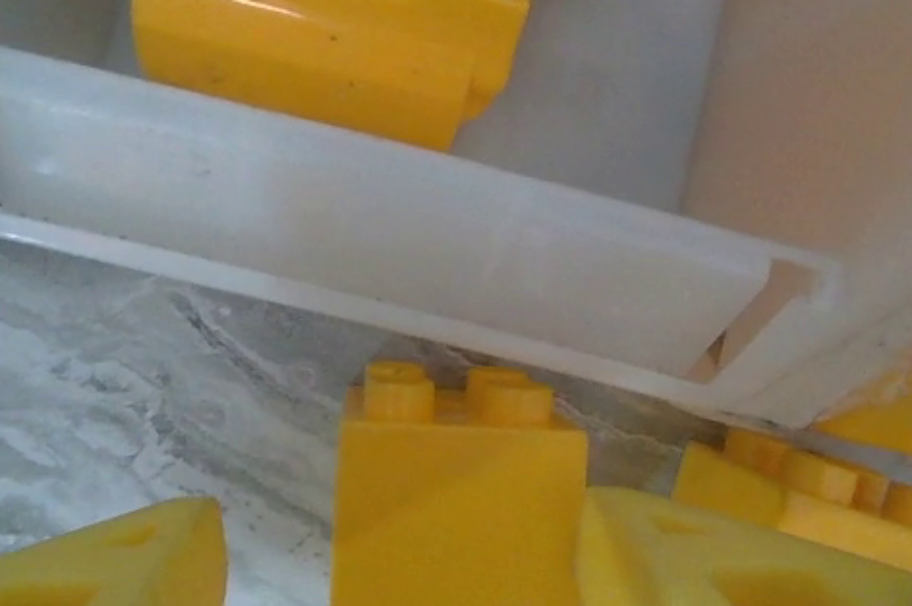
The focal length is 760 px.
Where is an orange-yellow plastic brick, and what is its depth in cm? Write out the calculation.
Pixel: (458, 485)
Edges: (335, 533), (575, 543)
Apparent size = sqrt((575 - 335)^2 + (543 - 533)^2) = 240 px
Actual size ≈ 3.0 cm
Depth = focal length * actual size / apparent size = 760 * 3.0 / 240 = 9.5 cm
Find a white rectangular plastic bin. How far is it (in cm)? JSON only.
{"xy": [729, 186], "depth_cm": 11.2}
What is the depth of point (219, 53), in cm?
9.6
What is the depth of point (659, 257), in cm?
8.4
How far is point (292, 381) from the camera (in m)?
0.12
